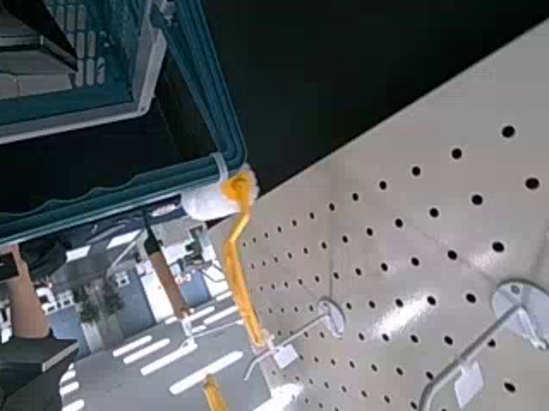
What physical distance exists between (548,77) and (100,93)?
1.015 ft

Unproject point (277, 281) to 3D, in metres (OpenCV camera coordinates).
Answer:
(0.002, 0.086, 0.417)

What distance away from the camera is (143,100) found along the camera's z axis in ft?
1.013

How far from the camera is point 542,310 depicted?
201mm

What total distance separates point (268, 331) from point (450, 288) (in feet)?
0.891

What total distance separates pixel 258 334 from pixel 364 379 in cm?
11.3

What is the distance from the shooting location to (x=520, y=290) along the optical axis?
0.680ft

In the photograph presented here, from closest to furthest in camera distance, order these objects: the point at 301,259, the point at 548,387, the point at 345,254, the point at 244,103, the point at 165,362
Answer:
the point at 548,387 → the point at 345,254 → the point at 301,259 → the point at 244,103 → the point at 165,362

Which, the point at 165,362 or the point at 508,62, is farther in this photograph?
the point at 165,362

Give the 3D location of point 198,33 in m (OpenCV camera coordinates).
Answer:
(-0.041, -0.093, 0.200)

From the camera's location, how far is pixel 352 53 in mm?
277

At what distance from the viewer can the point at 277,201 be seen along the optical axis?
375 millimetres

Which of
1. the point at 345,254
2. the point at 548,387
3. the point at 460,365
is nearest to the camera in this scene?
the point at 460,365

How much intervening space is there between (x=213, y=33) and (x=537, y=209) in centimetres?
36.0

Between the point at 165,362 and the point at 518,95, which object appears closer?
the point at 518,95

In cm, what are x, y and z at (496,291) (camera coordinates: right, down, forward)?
(12.7, 5.0, 21.8)

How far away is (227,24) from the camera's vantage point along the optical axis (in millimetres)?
392

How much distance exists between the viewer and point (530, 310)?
0.206m

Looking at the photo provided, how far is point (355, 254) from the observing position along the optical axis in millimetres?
305

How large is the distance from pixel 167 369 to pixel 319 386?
369.0 cm

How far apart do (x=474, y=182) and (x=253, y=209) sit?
0.800 feet

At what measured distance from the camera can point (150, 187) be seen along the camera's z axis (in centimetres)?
18.4

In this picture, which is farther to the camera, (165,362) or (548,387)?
(165,362)
